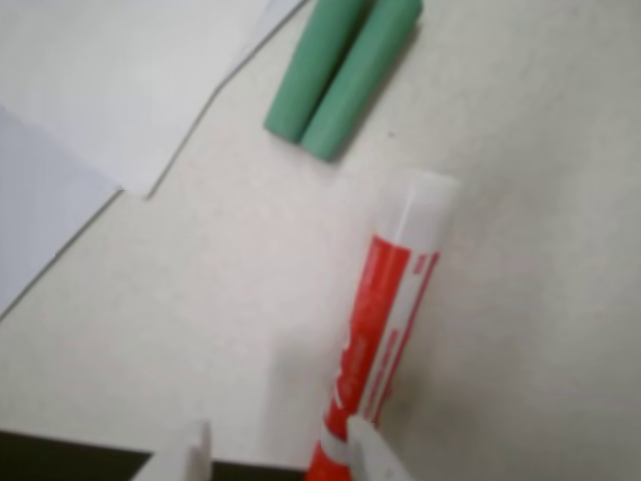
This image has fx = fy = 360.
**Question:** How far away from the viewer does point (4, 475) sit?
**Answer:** 134mm.

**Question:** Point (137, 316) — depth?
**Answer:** 111mm.

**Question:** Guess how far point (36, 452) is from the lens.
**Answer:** 129mm.

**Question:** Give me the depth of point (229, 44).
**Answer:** 86mm.

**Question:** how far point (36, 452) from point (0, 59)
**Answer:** 132mm.

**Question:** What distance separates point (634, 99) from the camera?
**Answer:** 92mm.

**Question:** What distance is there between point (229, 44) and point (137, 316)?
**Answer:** 82mm.

